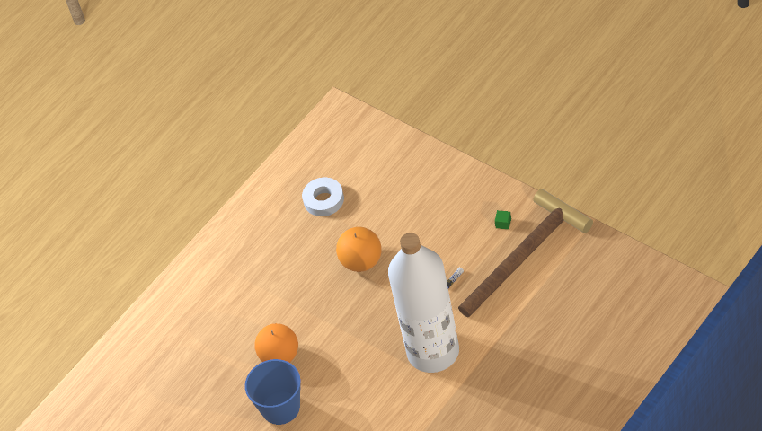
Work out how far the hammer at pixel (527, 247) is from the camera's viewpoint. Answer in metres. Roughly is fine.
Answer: 3.5 m
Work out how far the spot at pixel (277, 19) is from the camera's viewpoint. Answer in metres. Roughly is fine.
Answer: 5.0 m
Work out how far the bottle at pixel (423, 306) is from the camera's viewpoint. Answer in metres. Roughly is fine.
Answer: 3.3 m
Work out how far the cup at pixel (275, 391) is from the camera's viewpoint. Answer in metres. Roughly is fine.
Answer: 3.4 m
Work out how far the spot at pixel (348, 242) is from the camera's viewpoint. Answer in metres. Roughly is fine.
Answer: 3.5 m
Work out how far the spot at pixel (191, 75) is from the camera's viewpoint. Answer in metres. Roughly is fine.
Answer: 5.0 m
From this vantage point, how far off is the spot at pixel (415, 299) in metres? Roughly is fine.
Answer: 3.3 m
